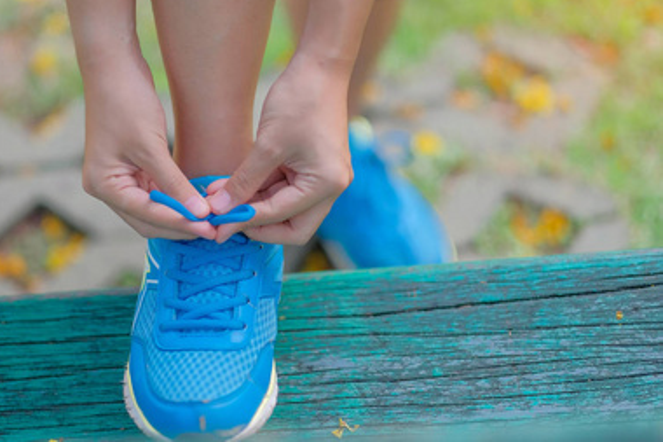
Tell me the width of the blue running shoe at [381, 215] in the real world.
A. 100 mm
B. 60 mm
A
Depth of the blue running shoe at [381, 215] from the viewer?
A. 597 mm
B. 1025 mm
B
